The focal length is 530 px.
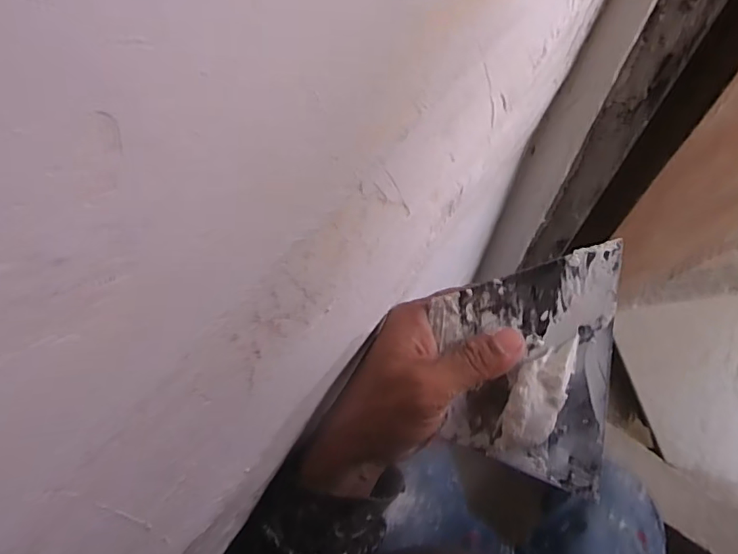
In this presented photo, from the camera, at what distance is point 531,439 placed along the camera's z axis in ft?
0.944

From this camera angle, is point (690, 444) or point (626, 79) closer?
point (626, 79)

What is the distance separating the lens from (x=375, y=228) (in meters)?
0.201

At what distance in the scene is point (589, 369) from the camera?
0.961 ft

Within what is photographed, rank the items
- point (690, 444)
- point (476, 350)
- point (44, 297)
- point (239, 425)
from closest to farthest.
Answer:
point (44, 297), point (239, 425), point (476, 350), point (690, 444)

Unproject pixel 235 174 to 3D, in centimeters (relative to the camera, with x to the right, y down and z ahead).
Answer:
(-2.7, -2.1, 10.7)

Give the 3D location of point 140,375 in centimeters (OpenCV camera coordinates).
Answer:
(-5.1, 2.2, 11.7)

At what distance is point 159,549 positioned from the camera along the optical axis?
0.186 metres

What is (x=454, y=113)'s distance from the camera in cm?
20.2

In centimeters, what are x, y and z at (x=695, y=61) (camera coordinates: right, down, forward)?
(28.5, -18.8, 45.9)

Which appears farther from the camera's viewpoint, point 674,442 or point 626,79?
point 674,442

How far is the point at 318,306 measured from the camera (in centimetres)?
19.4

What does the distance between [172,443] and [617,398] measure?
3.442ft

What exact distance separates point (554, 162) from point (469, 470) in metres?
0.630

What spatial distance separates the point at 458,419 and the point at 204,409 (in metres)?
0.183

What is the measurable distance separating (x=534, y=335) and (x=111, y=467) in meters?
0.227

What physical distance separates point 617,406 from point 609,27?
2.830 feet

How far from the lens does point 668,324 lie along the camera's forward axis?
3.517 ft

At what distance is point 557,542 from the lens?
0.701m

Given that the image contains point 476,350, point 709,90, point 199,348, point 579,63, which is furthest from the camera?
point 709,90

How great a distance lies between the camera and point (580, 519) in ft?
2.378

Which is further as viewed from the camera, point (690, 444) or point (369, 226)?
point (690, 444)

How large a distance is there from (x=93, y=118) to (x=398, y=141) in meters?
0.113
